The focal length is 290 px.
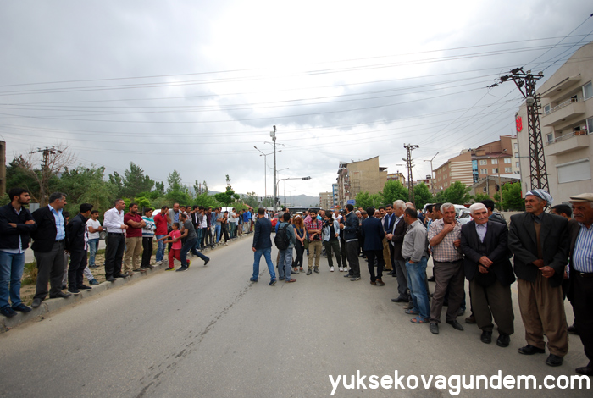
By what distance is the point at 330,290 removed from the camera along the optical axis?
6.98 meters

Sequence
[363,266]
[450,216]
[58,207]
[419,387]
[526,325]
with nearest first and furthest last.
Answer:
[419,387]
[526,325]
[450,216]
[58,207]
[363,266]

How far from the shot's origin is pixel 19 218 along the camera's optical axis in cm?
523

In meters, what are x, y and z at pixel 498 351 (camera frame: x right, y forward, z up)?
(2.69, 3.89, -2.04)

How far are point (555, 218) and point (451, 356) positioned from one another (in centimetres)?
216

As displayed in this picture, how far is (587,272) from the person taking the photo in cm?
331

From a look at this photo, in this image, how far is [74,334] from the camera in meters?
4.58

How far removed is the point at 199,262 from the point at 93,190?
27351 millimetres

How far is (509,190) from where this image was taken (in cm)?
4744

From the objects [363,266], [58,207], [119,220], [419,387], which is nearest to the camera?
[419,387]

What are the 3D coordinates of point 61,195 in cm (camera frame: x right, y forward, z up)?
(-504, 626, 8)

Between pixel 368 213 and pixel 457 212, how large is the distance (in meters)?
15.8

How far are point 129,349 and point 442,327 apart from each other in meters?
4.76

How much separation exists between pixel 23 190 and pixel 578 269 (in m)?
8.45

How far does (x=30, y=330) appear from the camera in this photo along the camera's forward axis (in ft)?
15.7

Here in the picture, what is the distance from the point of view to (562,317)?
3.52 m

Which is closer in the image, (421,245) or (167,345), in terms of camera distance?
(167,345)

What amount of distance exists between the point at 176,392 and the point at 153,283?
19.3 feet

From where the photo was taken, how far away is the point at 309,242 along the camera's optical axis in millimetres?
9625

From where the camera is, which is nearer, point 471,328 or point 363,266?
point 471,328

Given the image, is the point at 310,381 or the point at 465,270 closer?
the point at 310,381

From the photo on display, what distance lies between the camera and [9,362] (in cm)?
372

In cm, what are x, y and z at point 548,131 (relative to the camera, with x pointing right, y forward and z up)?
(2833, 3281, 757)
